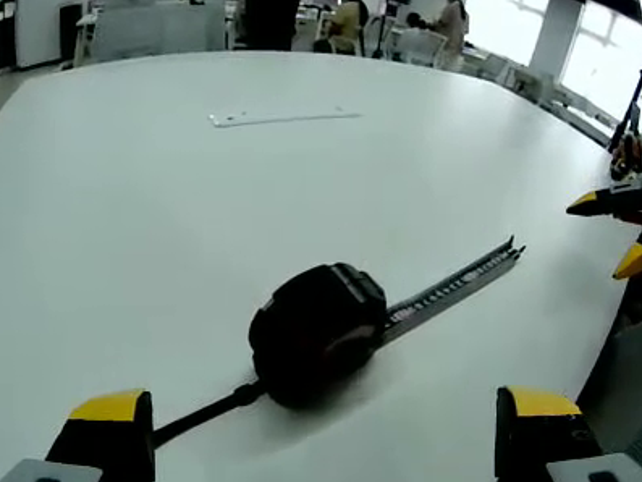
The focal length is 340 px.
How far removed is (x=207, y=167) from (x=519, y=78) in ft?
12.521

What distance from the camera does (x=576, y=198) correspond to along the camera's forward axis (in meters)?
0.547

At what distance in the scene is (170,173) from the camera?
38.2 cm

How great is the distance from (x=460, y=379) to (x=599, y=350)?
7.53 inches

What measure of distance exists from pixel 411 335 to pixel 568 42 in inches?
225.25

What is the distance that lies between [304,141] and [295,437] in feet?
1.334

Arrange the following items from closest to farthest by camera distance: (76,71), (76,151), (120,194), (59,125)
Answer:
(120,194)
(76,151)
(59,125)
(76,71)

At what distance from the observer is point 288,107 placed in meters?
0.593

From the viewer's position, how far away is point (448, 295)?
0.992 feet

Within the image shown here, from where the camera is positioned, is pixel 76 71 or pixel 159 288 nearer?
pixel 159 288

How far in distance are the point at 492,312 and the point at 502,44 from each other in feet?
20.116

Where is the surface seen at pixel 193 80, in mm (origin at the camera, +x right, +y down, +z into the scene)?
(-289, -352, 665)

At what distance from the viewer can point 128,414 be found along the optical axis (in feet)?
0.260

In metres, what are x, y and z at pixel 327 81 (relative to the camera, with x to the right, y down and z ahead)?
(0.012, -0.387, 0.772)

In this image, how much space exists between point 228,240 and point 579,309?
1.292 ft

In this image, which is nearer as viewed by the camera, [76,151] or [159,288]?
[159,288]

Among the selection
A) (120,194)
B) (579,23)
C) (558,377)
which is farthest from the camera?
(579,23)

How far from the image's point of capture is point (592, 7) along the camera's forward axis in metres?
2.950

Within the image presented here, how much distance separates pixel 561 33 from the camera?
11.565ft

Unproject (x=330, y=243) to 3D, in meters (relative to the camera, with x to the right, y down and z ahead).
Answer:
(0.009, 0.002, 0.336)

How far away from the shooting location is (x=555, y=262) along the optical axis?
14.48 inches

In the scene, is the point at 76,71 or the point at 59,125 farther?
the point at 76,71

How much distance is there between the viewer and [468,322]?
0.282 metres
